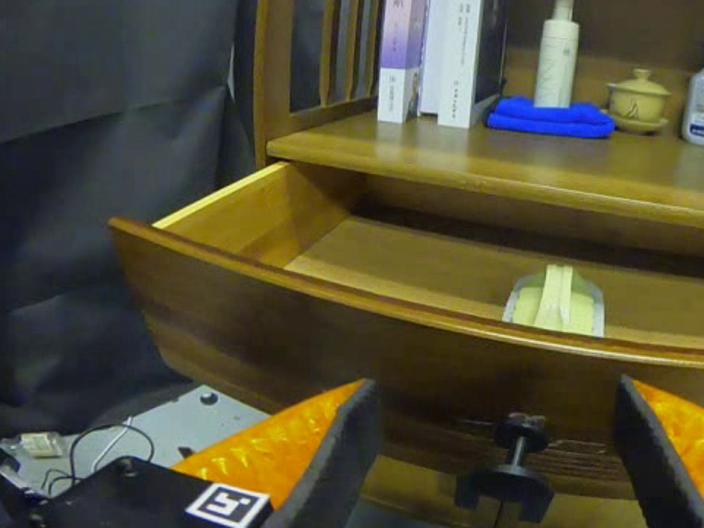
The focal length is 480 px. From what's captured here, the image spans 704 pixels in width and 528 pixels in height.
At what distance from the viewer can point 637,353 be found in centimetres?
13.9

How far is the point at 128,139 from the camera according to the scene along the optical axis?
0.87 metres

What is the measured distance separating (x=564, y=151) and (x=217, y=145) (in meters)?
0.82

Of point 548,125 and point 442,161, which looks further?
point 548,125

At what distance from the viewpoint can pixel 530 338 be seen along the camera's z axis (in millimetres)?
155

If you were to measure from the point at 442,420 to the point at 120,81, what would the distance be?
35.97 inches

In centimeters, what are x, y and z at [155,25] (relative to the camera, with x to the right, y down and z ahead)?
(-44.3, -50.6, 80.5)

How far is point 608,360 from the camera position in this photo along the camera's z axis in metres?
0.14

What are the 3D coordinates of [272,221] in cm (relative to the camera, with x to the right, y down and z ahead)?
(-6.6, -3.8, 39.3)

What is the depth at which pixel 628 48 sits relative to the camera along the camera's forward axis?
47.7cm

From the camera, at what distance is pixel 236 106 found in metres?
1.02

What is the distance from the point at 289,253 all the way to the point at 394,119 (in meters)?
0.19

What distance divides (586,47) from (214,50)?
754 millimetres

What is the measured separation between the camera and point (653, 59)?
467 millimetres

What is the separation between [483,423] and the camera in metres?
0.19

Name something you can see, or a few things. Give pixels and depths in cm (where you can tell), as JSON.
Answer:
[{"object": "folded blue cloth", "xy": [552, 119], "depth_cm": 43.5}, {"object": "dark knob", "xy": [514, 474]}, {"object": "small lidded cup", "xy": [640, 101], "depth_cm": 42.8}, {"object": "white pump bottle", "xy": [558, 43], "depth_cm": 43.8}, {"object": "countertop stand books", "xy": [466, 19], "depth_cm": 39.7}]

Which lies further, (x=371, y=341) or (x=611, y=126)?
(x=611, y=126)

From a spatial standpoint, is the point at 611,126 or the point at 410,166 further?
the point at 611,126
